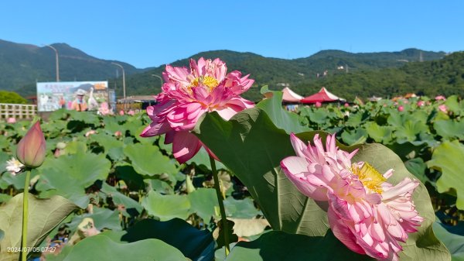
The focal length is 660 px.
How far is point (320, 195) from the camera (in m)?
0.99
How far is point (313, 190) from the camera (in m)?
0.99
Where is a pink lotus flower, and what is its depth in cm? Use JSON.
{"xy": [195, 102], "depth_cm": 117.9}
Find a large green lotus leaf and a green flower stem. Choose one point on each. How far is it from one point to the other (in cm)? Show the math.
Large green lotus leaf: at (262, 168), depth ≈ 113.7 cm
Green flower stem: at (220, 205), depth ≈ 118.7 cm
Difference across the image ≈ 10.0 cm
Depth difference = 118.7 - 113.7 = 5.0 cm
Straight-line distance = √(difference across the image² + depth difference²) = √(10.0² + 5.0²) = 11.2 cm
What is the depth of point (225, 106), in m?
1.21
